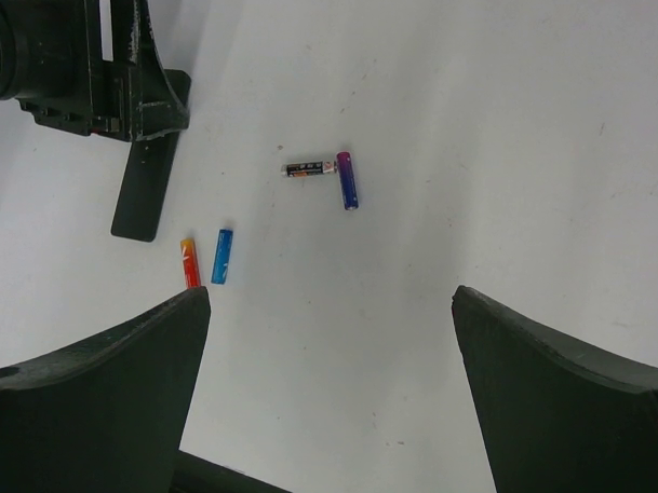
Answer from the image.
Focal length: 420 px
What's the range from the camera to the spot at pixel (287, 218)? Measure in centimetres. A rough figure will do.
33
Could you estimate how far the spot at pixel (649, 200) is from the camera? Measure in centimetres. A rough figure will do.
26
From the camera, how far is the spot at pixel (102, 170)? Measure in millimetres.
382
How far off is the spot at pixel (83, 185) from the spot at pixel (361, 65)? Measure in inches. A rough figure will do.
11
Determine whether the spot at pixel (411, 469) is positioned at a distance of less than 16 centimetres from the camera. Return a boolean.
false
